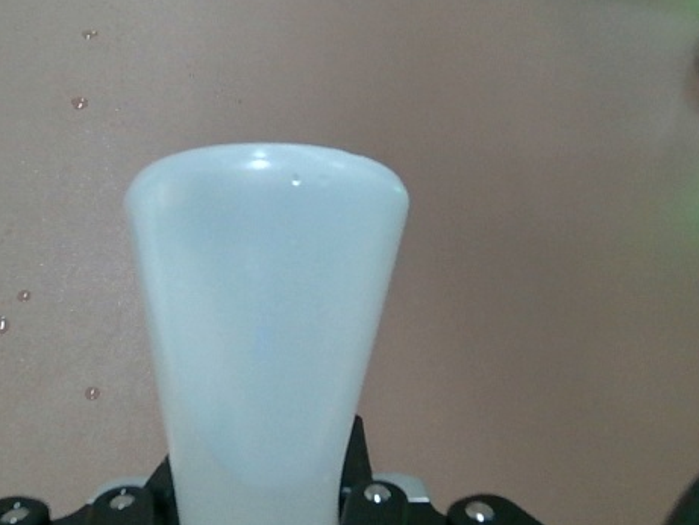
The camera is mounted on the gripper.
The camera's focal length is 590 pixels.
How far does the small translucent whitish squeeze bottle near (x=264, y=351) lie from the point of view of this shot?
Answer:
Estimated at 4.6 inches.
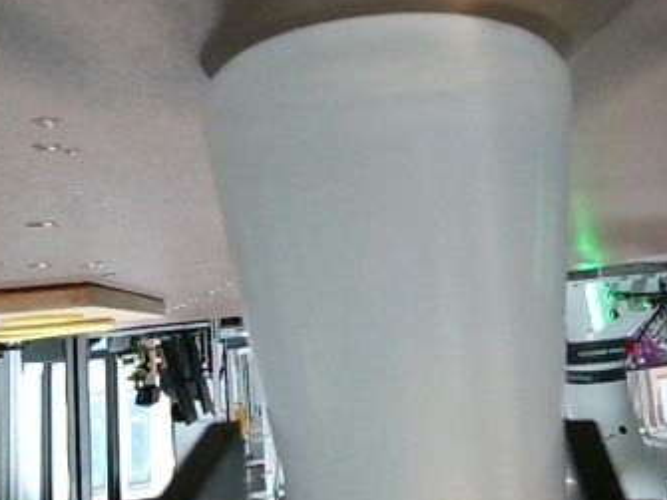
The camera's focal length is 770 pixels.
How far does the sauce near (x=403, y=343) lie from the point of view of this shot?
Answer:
Estimated at 4.7 inches.
